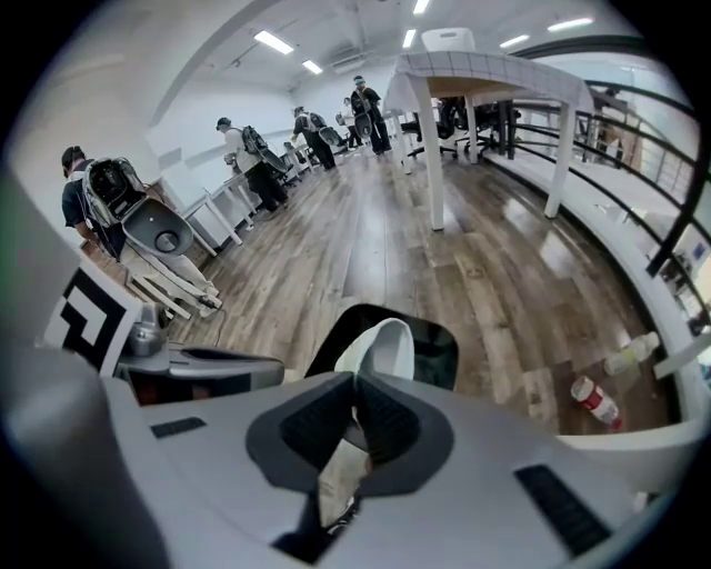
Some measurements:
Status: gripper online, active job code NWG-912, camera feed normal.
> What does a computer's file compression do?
It makes files take up less storage space by encoding their data more efficiently.
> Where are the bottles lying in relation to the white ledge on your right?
The bottles are lying on the floor next to the white ledge.
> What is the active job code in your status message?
The active job code is NWG-912.
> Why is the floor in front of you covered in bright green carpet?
It isn't; it's brownish-grey wood-look planks.
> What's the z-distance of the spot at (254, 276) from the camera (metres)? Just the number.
1.15
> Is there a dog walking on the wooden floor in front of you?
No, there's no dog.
